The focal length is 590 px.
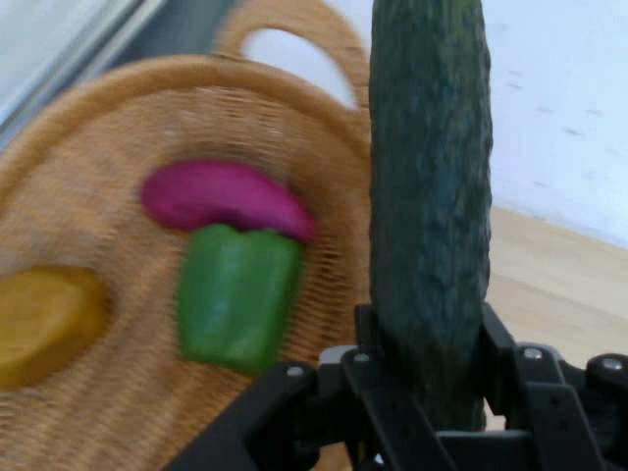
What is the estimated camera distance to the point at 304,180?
1.332 ft

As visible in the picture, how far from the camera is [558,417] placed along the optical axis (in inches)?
4.10

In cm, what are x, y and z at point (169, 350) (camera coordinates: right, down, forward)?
(-9.3, 7.5, 38.2)

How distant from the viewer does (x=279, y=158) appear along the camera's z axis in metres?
0.410

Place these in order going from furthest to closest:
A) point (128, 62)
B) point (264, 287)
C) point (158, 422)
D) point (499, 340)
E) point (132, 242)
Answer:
point (128, 62) → point (132, 242) → point (158, 422) → point (264, 287) → point (499, 340)

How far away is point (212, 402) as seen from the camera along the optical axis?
36.9 centimetres

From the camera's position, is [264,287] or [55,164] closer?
[264,287]

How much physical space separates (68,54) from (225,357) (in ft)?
1.097

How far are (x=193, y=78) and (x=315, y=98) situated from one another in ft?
0.263

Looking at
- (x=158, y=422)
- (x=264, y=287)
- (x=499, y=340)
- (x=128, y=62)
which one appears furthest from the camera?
(x=128, y=62)

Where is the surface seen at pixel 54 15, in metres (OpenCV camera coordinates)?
(-0.220, -0.186, 0.508)

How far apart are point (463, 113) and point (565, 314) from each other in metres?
0.270

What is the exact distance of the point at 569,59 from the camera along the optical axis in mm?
441

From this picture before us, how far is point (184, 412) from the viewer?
1.209 ft

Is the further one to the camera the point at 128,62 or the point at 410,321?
the point at 128,62

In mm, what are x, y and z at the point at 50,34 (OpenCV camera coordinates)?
(-222, -168, 504)

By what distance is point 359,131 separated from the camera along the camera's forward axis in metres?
0.342

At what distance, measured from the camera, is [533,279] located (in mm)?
385

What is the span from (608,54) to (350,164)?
22.2cm

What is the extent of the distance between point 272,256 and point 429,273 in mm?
189

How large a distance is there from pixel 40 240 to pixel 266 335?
168 mm

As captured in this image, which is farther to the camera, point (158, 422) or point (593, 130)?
point (593, 130)

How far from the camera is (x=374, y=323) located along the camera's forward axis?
6.45 inches
